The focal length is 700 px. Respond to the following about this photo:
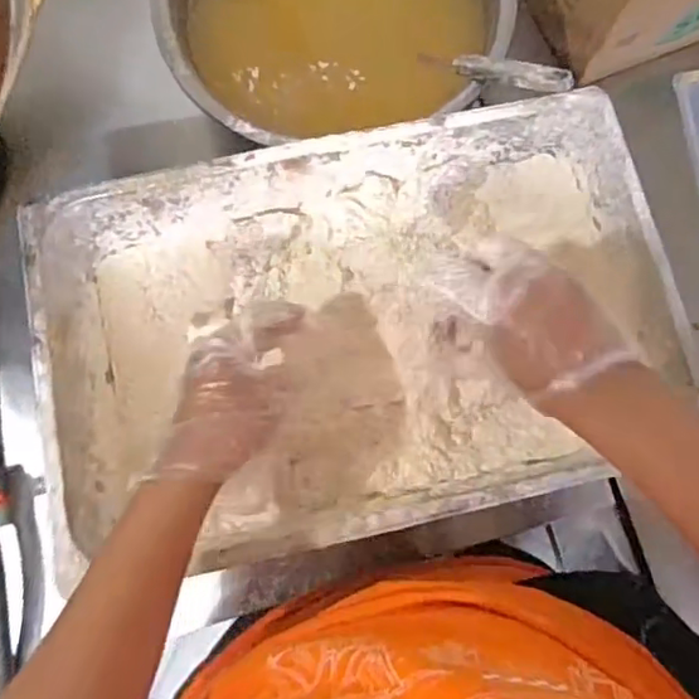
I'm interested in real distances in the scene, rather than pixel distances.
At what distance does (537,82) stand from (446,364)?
25.2cm

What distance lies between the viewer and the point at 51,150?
2.487 ft

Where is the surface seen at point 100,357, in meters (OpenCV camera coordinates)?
(-0.229, 0.002, 0.665)

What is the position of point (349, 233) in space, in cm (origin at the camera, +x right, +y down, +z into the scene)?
(0.2, -10.9, 63.1)

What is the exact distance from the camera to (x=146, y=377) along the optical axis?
2.323 ft

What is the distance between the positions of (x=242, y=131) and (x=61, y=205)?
0.548 feet

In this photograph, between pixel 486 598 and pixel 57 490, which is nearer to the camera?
pixel 486 598

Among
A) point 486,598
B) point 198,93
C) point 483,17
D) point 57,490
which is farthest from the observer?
point 483,17

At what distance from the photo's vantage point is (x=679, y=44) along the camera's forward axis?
0.719 m

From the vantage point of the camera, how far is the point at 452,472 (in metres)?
0.611

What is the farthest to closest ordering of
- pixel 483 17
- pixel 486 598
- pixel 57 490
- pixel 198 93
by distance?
pixel 483 17, pixel 198 93, pixel 57 490, pixel 486 598

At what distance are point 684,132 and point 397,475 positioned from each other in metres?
0.510

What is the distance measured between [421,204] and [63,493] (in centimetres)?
37.7

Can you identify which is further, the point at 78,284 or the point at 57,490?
the point at 78,284

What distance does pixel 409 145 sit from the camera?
2.022 ft

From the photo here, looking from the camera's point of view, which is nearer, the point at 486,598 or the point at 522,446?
the point at 486,598

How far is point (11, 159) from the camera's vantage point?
29.00 inches

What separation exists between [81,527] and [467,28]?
599mm

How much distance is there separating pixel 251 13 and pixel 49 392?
1.478ft

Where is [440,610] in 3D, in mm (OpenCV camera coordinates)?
(57, 157, 447)

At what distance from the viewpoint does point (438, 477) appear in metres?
0.609

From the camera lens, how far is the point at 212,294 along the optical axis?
0.709m

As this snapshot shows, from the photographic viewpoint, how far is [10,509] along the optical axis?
70.2cm
